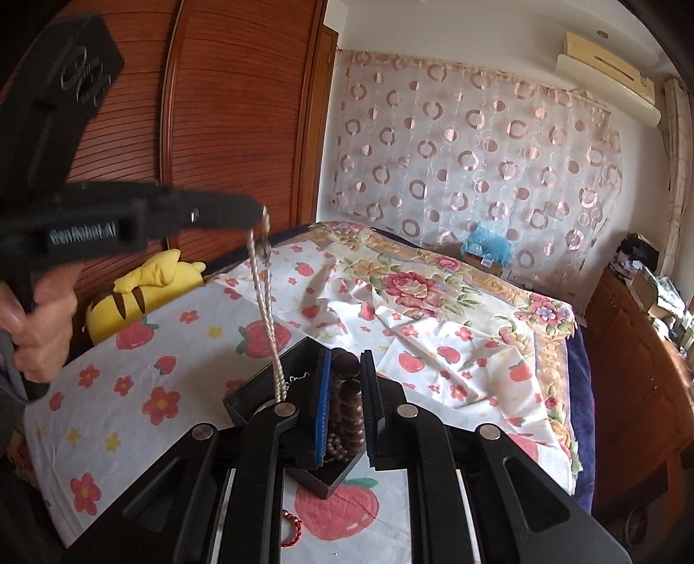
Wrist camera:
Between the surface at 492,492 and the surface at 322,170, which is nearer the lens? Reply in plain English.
Closer: the surface at 492,492
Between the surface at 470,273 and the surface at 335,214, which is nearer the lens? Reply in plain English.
Closer: the surface at 470,273
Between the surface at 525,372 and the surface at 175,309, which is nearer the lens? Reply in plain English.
Closer: the surface at 175,309
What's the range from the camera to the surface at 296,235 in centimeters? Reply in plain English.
Approximately 126 centimeters.
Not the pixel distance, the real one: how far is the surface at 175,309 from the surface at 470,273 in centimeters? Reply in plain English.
It comes to 123 centimeters.
